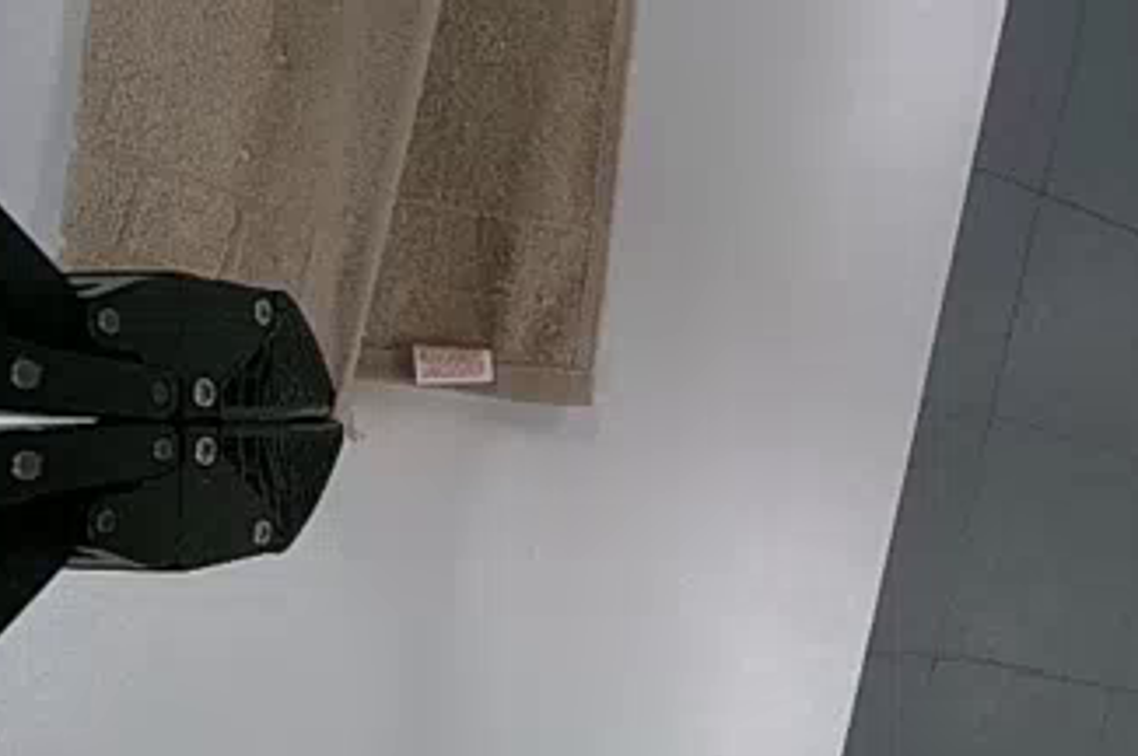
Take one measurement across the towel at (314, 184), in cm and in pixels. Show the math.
Physical size ≈ 18.1 cm
Edges: (71, 170), (609, 203)
Size in the image = √((609 - 71)² + (203 - 170)²) = 539 px
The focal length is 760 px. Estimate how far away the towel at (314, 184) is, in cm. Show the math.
Depth = focal length · physical size / size in the image = 760 · 18.1 / 539 = 25.5 cm
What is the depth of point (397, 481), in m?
0.286
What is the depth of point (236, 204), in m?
0.260
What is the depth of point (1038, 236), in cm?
133.0
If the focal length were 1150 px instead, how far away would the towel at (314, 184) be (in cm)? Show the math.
Depth = focal length · physical size / size in the image = 1150 · 18.1 / 539 = 38.6 cm
